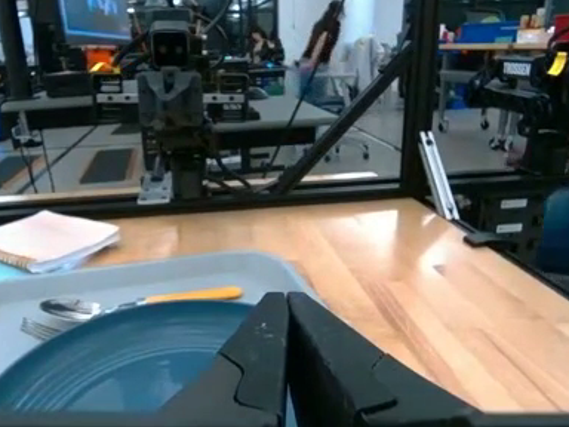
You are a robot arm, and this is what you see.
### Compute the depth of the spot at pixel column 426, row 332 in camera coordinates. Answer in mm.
The depth is 431 mm.

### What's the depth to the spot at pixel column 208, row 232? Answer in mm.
Roughly 672 mm from the viewpoint.

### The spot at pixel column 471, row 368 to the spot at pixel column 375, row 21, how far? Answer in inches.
Estimated: 199.4 in.

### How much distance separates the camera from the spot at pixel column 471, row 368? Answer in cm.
Around 38.3 cm.

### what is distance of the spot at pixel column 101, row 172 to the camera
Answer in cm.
About 349.6 cm from the camera.

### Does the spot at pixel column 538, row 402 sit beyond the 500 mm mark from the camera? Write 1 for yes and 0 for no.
0

